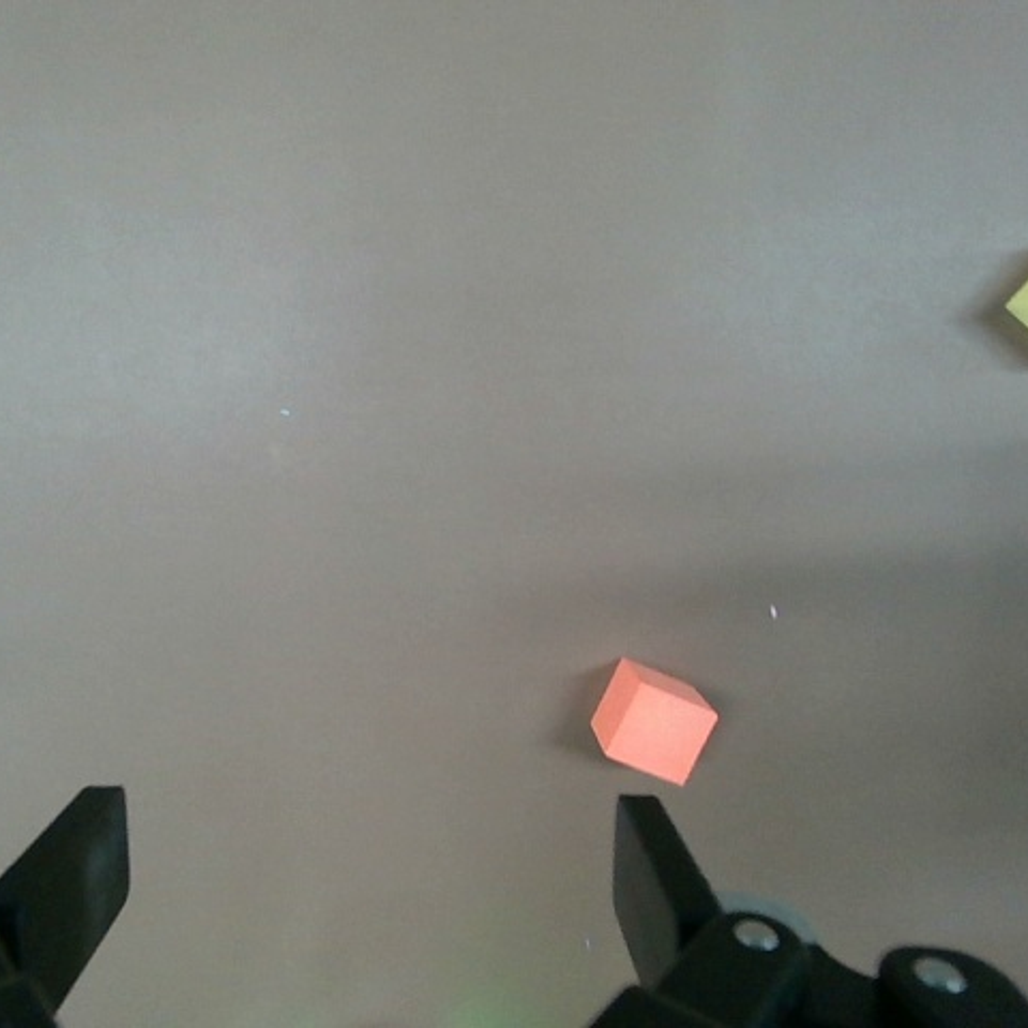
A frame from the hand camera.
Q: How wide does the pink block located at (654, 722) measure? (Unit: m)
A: 0.075 m
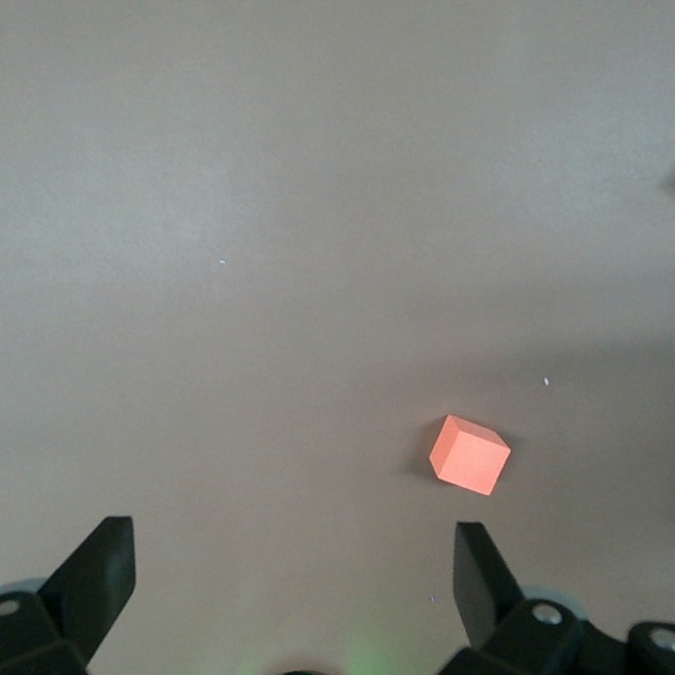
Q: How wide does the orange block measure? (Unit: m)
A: 0.078 m
